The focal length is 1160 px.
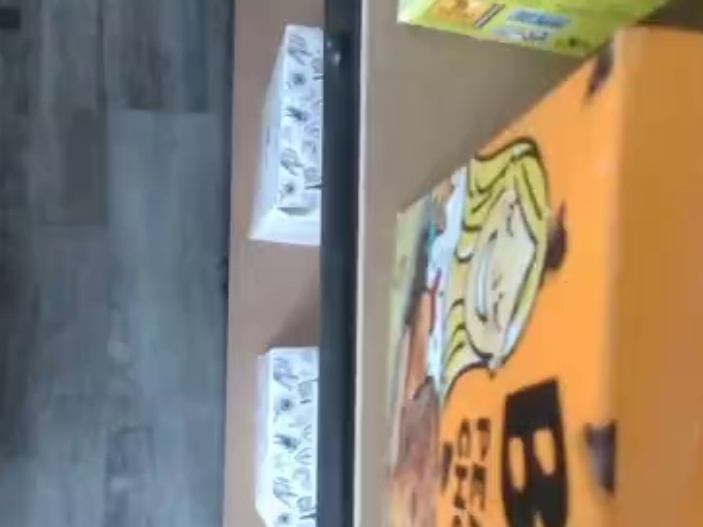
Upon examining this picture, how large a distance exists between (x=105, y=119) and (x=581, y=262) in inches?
35.35

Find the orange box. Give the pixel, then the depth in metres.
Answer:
(692, 400), 0.129 metres

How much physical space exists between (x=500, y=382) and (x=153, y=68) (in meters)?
0.88

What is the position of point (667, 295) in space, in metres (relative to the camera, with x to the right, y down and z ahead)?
(0.036, 0.004, 0.130)

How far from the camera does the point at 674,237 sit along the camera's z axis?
131 millimetres

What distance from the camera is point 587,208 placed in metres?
0.14

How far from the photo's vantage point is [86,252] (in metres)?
0.98

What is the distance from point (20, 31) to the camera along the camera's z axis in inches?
39.09

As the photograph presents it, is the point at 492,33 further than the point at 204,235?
No

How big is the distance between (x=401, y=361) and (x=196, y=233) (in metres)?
0.77

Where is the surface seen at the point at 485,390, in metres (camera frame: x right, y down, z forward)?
(0.020, 0.019, 0.175)

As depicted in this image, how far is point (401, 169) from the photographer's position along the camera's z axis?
0.922 ft

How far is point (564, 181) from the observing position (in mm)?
146

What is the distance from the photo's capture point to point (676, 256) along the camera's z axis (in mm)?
131

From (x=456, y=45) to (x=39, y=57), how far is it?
30.37 inches

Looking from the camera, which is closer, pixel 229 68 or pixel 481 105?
pixel 481 105

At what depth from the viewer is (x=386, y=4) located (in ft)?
0.93

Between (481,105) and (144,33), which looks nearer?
(481,105)
